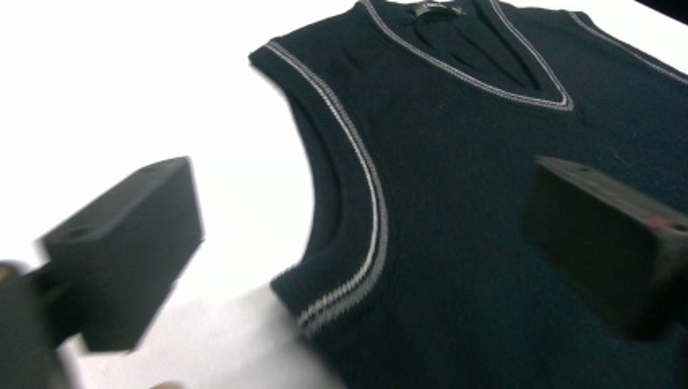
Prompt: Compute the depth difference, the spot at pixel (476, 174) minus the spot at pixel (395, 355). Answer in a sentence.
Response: Measured from the camera, the spot at pixel (476, 174) sits behind the spot at pixel (395, 355) by 0.071 metres.

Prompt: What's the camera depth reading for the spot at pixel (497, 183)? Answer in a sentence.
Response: The scene depth at the spot at pixel (497, 183) is 0.199 metres.

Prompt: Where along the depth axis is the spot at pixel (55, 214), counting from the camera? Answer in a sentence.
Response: The distance between the camera and the spot at pixel (55, 214) comes out to 0.145 metres.

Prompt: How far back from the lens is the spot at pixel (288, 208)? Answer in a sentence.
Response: Relative to the camera, the spot at pixel (288, 208) sits at a depth of 0.169 metres.

